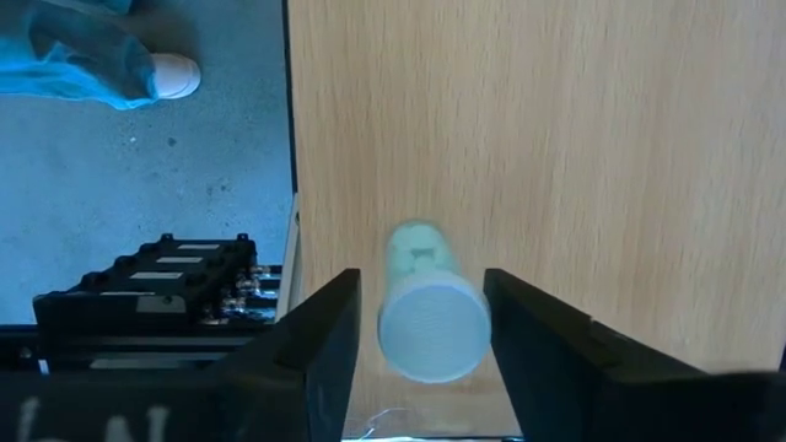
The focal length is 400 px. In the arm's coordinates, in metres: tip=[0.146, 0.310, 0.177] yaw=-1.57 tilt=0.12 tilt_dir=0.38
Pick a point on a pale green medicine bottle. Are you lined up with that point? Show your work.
Pale green medicine bottle: pixel (423, 289)
Going straight down, the gripper lands at: (428, 285)
Offset right in the picture ≈ -0.002 m
Offset up in the picture ≈ 0.011 m
Picture right, in the arm's axes = (cos(yaw), sin(yaw)) = (cos(-1.57), sin(-1.57)) = (0.001, -1.000)
Picture up, in the arm's axes = (-sin(yaw), cos(yaw)) = (1.000, 0.001)
Move = offset right · picture right + offset up · picture up = -0.002 · (0.001, -1.000) + 0.011 · (1.000, 0.001) = (0.011, 0.002) m
New position = tip + move = (0.146, 0.310) + (0.011, 0.002) = (0.157, 0.312) m
Distance to move = √(0.011² + 0.002²) = 0.011 m
Lined up (within 0.02 m)? 0.011 < 0.02, so yes
